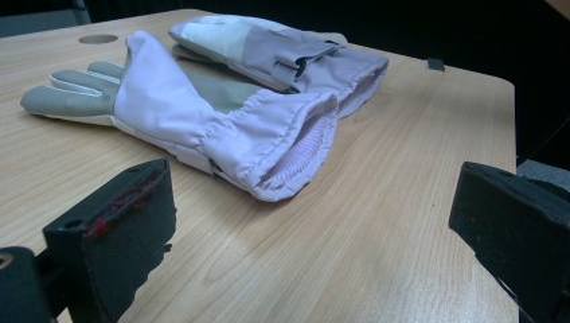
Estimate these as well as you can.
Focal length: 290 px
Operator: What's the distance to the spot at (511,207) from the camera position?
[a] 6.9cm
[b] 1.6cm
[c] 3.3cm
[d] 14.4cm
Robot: [a] 6.9cm
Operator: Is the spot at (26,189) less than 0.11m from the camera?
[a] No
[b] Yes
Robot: [a] No
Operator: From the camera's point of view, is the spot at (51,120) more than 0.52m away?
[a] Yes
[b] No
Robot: [b] No
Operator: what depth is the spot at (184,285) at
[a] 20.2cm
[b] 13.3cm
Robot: [b] 13.3cm
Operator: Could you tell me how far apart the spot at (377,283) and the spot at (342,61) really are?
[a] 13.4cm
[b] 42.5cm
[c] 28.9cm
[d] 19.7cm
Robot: [d] 19.7cm
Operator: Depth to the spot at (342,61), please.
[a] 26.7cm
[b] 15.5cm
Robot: [a] 26.7cm
